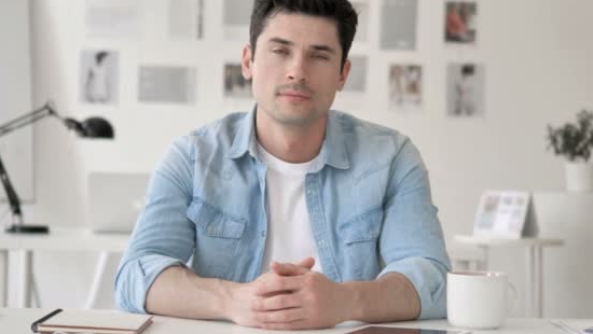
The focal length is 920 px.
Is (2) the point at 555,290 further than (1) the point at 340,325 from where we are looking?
Yes

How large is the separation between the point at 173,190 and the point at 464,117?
10.5 feet

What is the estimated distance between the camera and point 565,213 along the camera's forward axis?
407 cm

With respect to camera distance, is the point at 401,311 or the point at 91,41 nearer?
the point at 401,311

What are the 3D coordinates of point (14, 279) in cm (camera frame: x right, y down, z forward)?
(-143, 57, 467)

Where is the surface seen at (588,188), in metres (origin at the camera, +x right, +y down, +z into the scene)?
(1.30, 0.09, 4.10)

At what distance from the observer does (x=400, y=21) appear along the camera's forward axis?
189 inches

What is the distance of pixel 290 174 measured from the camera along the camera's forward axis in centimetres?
191

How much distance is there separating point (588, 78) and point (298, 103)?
11.1 feet

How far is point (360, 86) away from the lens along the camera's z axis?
15.7 feet

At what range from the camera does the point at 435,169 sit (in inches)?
188

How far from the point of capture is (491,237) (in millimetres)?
3868

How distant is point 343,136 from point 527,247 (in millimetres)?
2316

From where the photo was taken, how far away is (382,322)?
1.52 meters

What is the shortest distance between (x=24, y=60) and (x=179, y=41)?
2.59 feet

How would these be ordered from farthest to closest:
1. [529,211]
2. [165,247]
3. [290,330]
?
[529,211], [165,247], [290,330]

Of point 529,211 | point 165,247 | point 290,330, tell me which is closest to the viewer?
point 290,330

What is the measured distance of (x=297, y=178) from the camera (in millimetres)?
1905

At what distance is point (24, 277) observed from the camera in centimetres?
364

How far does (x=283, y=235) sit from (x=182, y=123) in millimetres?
2994

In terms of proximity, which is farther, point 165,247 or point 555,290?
point 555,290

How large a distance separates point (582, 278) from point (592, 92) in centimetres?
117

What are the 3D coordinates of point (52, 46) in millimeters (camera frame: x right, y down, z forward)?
(-1259, -620, 4747)
